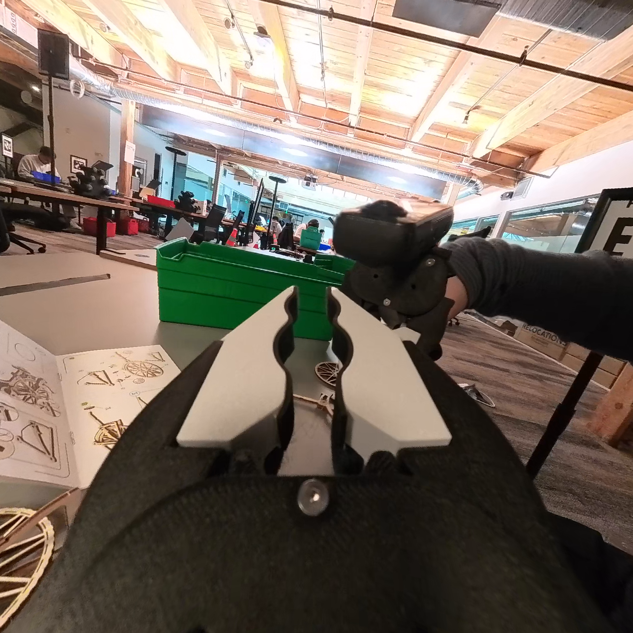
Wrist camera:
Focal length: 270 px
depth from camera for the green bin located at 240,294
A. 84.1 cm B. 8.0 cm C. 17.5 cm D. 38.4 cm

D

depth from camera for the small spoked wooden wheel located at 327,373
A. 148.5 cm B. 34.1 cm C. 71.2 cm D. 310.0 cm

B

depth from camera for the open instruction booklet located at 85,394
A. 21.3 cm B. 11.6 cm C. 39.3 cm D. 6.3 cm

A

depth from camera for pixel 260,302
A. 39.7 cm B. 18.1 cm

A

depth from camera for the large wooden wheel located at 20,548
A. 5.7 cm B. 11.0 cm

B

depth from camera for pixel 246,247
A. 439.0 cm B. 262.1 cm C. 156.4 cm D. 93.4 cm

A

